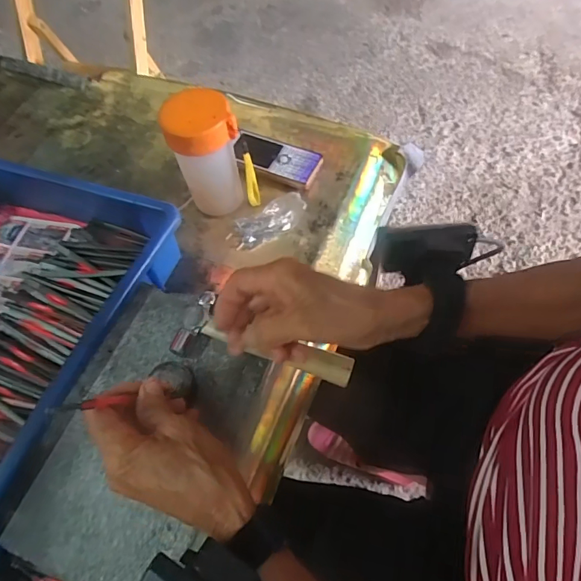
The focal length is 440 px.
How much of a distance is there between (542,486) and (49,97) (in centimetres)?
77.2

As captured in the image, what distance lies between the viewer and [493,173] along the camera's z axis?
4.077 ft

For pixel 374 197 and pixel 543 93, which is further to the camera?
pixel 543 93

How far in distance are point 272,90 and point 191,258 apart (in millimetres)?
1159

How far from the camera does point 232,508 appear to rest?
0.250m

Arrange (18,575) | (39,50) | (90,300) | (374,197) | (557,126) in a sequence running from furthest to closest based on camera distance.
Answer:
1. (557,126)
2. (39,50)
3. (374,197)
4. (90,300)
5. (18,575)

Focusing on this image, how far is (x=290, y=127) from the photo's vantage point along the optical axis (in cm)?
60.0

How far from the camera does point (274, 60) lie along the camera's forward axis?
1578 millimetres

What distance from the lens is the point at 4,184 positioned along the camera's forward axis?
1.683 feet

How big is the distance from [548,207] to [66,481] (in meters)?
1.231

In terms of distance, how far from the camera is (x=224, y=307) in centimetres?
31.8

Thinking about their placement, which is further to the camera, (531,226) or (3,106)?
(531,226)

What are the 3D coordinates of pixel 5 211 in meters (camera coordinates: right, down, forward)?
(-0.353, -0.097, 0.547)

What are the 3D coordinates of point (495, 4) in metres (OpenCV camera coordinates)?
(0.757, -1.054, 1.630)

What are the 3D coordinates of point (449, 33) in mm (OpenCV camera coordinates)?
(563, -912, 1568)

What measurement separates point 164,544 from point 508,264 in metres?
1.030

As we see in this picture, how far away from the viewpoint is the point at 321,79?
151.0 cm

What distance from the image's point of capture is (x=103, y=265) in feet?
1.505

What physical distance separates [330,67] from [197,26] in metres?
0.554

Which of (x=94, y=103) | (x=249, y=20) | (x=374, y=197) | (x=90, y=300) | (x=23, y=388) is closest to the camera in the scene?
(x=23, y=388)

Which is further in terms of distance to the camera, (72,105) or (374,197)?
(72,105)

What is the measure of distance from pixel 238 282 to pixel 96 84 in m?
0.530

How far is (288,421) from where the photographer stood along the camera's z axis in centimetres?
43.0
